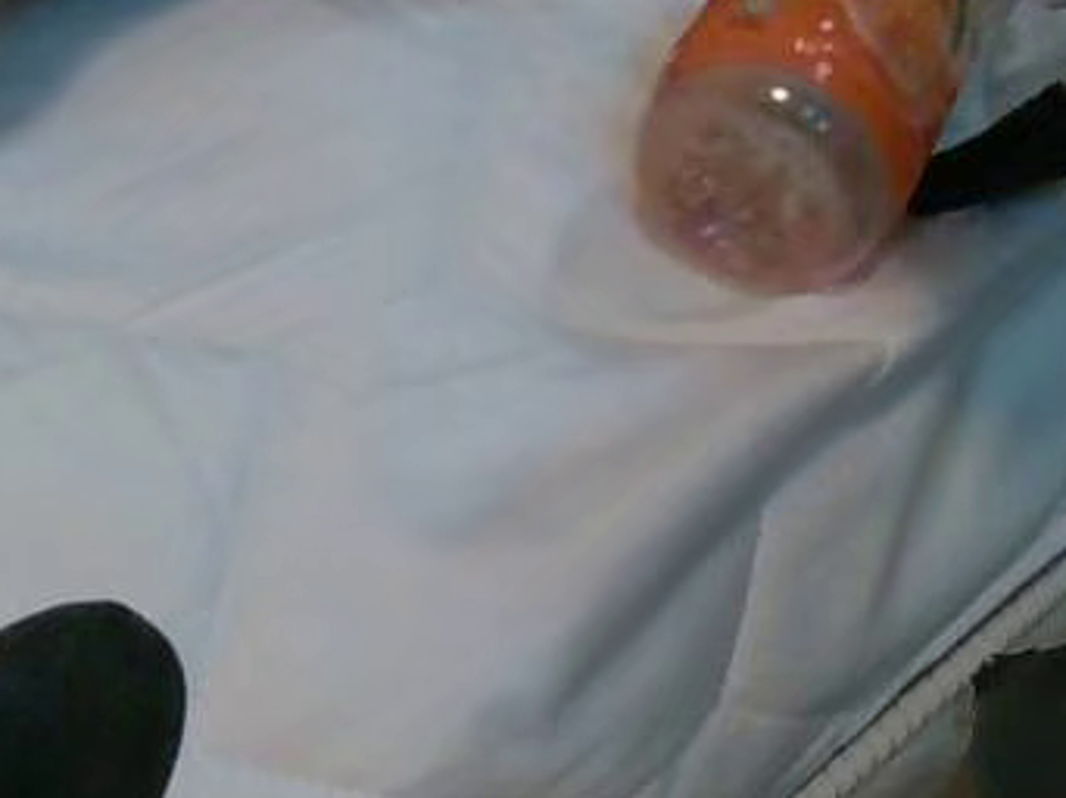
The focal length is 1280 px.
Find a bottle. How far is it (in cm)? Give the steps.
Position in the image: (808, 85)
Edges: (709, 0), (943, 117)
Size in pixels = sqrt((943 - 709)**2 + (117 - 0)**2) = 262 px
Real size ~ 5.1 cm
Distance from the camera = focal length * real size / size in pixels = 1280 * 5.1 / 262 = 24.9 cm
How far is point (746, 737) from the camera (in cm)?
27.4
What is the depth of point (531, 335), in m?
0.259
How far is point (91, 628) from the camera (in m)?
0.094
